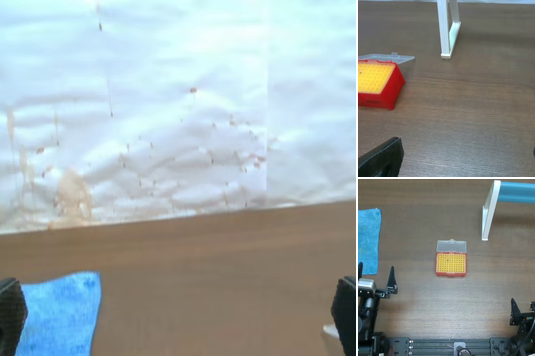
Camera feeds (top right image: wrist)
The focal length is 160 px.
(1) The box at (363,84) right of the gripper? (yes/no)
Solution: no
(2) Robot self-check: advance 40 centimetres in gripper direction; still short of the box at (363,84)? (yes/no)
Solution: no
